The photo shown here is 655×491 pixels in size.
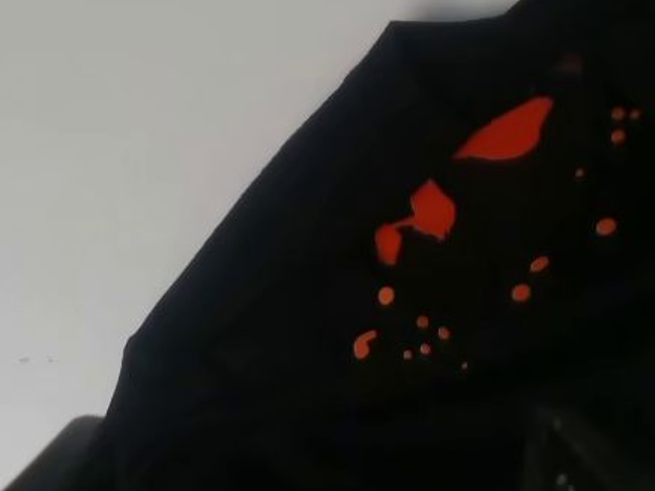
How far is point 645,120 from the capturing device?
245mm

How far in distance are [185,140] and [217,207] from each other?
23 mm

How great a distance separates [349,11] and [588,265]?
9.8 cm

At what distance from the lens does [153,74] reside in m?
0.273

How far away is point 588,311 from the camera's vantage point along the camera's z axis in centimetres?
24.8

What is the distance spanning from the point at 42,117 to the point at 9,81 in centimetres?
1.6

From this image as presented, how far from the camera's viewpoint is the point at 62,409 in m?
0.276

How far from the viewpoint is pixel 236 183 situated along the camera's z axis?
0.881ft

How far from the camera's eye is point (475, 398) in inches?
9.96

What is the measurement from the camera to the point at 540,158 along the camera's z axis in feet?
0.822

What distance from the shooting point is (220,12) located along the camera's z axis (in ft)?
0.885

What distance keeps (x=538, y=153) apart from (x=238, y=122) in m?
0.086

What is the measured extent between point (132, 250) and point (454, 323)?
97mm

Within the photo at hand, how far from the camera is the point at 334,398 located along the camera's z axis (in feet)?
0.850

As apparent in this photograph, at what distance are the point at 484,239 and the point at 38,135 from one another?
0.453ft

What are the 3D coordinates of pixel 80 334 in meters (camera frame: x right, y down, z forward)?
(-0.075, 0.027, 0.275)

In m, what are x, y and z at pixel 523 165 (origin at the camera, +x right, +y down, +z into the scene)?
(0.053, -0.022, 0.252)

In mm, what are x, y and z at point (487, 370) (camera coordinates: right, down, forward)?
(43, 34, 252)
